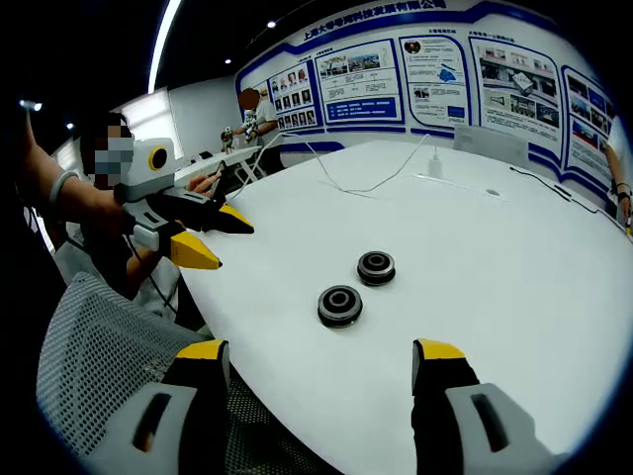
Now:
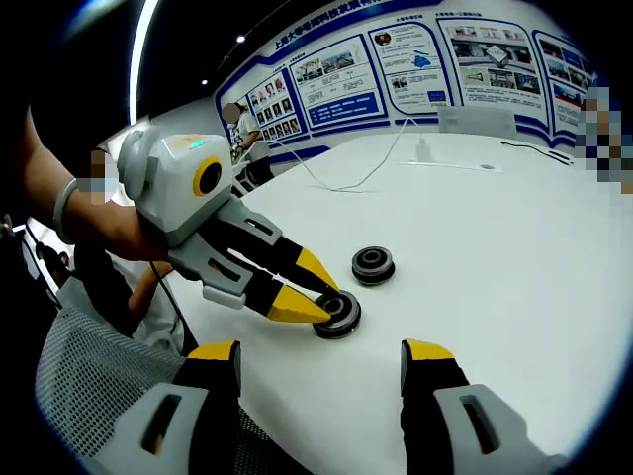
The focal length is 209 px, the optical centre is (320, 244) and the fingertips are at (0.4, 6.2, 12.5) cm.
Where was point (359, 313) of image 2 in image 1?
[361, 308]
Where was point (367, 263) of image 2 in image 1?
[372, 265]
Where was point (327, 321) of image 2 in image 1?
[331, 311]
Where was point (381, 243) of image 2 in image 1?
[385, 248]
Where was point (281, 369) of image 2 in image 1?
[283, 348]
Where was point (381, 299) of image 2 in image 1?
[382, 298]
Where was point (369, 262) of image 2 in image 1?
[374, 265]
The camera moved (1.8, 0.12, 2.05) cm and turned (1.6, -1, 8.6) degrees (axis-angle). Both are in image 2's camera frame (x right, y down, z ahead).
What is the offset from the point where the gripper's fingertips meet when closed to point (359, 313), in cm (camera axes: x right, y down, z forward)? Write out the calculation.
Same point in image 1: (361, 308)
Lens distortion: small
Without the rotation = (361, 308) rotated by (-1.6, 1, -8.6) degrees = (375, 307)
Disparity in x = 375 - 359 = 16 px
Pixels from centre = 375 - 320 = 55 px
Depth = (focal length · move right - pixels from centre · move ahead) / disparity = (209 · 1.8 - 55 · 2.05) / 16 = (376.2 - 112.75) / 16 = 263.45 / 16 = 16.5 cm
Right of the camera ≈ 3.3 cm
Down from the camera ≈ 5.7 cm
From the fingertips = (right, down, depth) - fingertips = (3.3, 5.7, 16.5) - (0.4, 6.2, 12.5) = (2.9, -0.5, 4.0) cm
Between the fingers? no
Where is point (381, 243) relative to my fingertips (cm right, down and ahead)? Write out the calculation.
Same point in image 1: (385, 248)
Lens distortion: small
Without the rotation = (385, 248) rotated by (-1.6, 1, -8.6) degrees = (389, 244)
Disparity in x = 389 - 381 = 8 px, too small to triangulate
Estimated depth ≈ 25.3 cm
Right of the camera ≈ 7.6 cm
Down from the camera ≈ -0.1 cm
From the fingertips = (right, down, depth) - fingertips = (7.6, -0.1, 25.3) - (0.4, 6.2, 12.5) = (7.2, -6.3, 12.8) cm
Between the fingers? no
